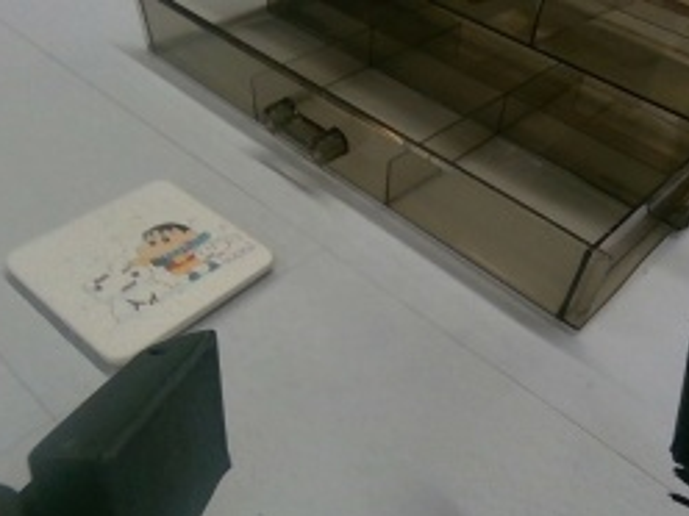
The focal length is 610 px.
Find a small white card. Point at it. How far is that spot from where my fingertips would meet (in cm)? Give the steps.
Where the fingertips would meet: pixel (444, 367), depth ≈ 11.2 cm
Small white card: pixel (129, 270), depth ≈ 17.5 cm
Forward = object depth − fingertip depth = 17.5 − 11.2 = 6.3 cm
Right of the fingertips ≈ -8.6 cm
Down from the fingertips ≈ -2.4 cm
Straight-line distance = √(forward² + right² + down²) = √(6.3² + (-8.6)² + (-2.4)²) = 10.9 cm
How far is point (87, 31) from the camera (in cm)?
27.8
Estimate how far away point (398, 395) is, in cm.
16.1
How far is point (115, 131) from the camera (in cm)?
22.7
